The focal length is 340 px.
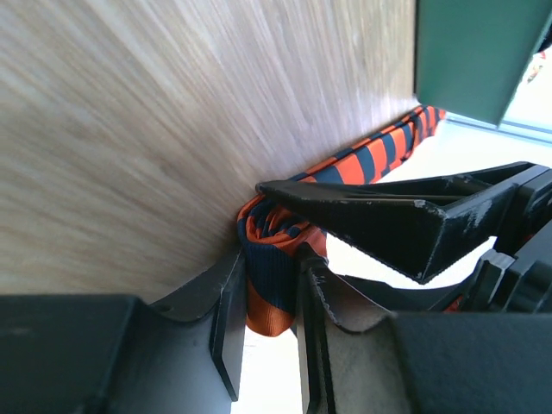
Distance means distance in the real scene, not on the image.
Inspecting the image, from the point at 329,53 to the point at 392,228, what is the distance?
0.096 metres

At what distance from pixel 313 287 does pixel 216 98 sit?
64 mm

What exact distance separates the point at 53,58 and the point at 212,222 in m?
0.074

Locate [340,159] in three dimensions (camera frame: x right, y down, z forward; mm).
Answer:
(39, -29, 208)

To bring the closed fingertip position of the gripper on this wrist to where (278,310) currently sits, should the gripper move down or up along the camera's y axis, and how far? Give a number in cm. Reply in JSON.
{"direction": "down", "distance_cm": 2.2}

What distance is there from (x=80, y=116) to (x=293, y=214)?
9.3 centimetres

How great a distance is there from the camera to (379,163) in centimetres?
26.1

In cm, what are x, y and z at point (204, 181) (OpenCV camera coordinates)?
(-2.5, -0.9, 11.5)

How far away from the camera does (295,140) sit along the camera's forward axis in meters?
0.161

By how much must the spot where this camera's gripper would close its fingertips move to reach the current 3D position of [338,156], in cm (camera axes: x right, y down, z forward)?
(4.1, -4.9, 6.0)

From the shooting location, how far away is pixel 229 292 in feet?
0.288

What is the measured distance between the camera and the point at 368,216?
11.1 cm

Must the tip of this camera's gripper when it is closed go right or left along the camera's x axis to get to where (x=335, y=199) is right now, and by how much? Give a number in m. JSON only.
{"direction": "right", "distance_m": 0.024}

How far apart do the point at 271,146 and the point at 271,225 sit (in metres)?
0.034

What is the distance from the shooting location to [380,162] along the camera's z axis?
26.5 cm

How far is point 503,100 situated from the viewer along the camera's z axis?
0.274 metres

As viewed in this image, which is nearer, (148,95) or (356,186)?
(148,95)

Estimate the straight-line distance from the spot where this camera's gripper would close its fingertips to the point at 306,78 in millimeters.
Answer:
76

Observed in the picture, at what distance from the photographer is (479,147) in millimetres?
712

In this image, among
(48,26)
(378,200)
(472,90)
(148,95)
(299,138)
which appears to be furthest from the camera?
(472,90)

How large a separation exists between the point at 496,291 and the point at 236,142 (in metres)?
0.093

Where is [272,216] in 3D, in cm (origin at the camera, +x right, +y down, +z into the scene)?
(-0.2, 0.4, 14.4)

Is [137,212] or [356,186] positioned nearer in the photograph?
[137,212]

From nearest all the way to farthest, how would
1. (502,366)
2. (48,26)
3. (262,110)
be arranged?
(502,366)
(48,26)
(262,110)

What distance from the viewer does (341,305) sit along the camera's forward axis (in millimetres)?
78

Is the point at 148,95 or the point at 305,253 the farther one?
the point at 305,253

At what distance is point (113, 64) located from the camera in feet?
0.244
